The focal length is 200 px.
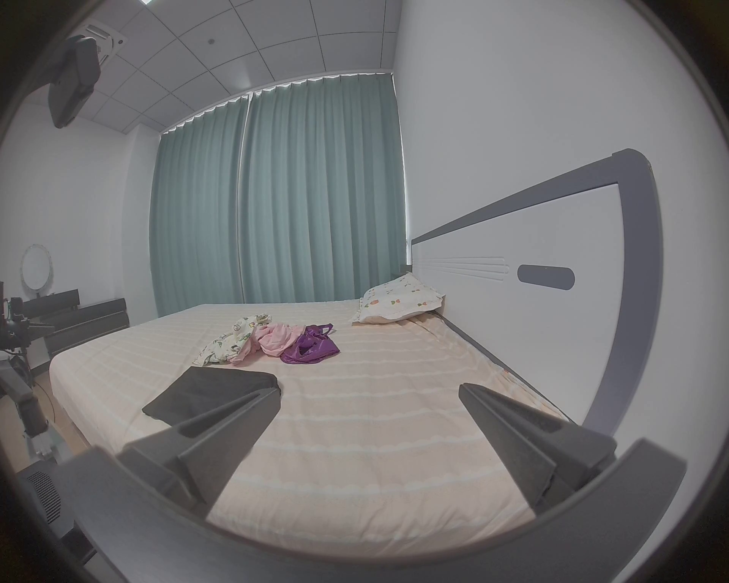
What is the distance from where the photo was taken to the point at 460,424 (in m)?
0.31

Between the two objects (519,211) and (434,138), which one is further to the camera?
(434,138)

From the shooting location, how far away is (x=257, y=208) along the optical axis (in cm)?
175.7

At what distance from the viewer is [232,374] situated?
46.2 cm

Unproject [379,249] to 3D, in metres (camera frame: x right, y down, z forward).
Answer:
(0.143, -0.402, 1.855)

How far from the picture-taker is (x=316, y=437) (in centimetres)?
30.4

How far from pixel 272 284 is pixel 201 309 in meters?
0.72

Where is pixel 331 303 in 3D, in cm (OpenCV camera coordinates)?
(-24.7, 8.2, 147.0)

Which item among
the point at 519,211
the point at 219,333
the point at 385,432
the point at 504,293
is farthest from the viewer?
the point at 219,333

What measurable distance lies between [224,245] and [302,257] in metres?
0.91

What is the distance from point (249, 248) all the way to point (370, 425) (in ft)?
6.69

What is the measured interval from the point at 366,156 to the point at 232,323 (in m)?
1.81

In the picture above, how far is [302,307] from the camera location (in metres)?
1.39

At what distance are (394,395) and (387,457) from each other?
169 millimetres

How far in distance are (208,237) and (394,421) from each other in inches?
96.72

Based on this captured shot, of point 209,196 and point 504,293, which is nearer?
point 504,293

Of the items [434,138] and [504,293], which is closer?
[504,293]

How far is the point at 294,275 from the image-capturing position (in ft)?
6.15

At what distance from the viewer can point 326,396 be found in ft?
1.40

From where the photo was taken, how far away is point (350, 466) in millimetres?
243

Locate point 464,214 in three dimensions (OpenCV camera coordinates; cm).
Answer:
(36.9, -28.6, 64.8)

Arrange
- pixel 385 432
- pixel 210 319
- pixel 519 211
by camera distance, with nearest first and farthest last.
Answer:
1. pixel 385 432
2. pixel 519 211
3. pixel 210 319

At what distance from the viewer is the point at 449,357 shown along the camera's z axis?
22.40 inches
